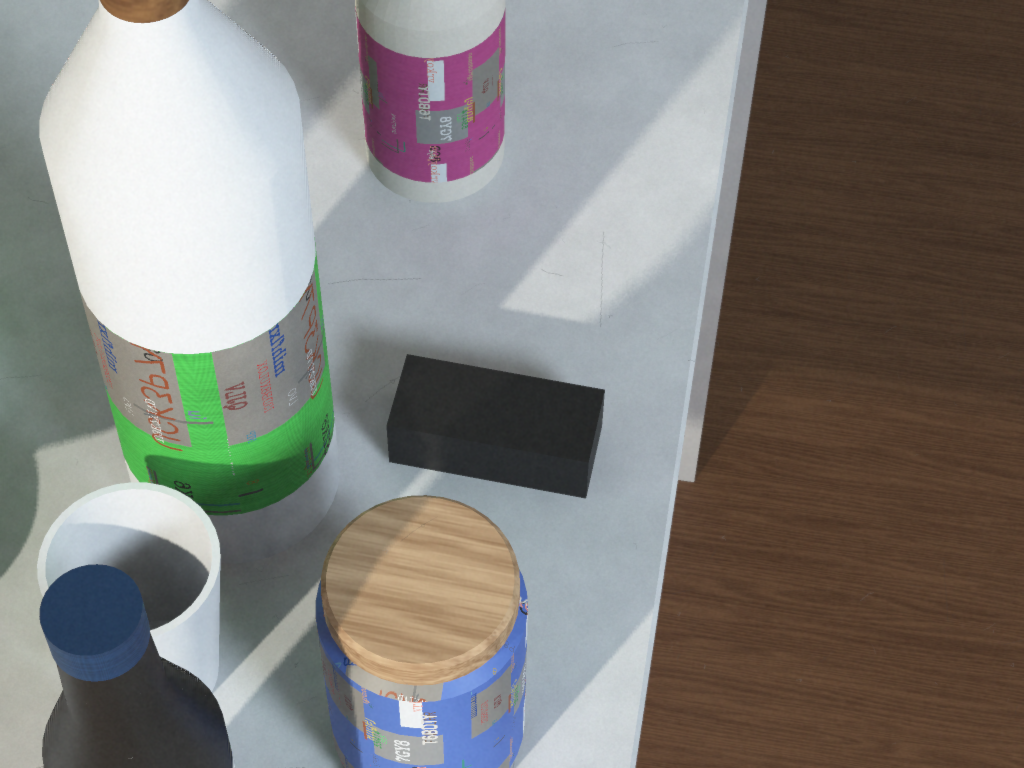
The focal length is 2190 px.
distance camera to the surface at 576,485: 923 mm
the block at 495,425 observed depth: 915 mm
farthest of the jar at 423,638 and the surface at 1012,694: the surface at 1012,694
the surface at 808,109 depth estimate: 1988 mm
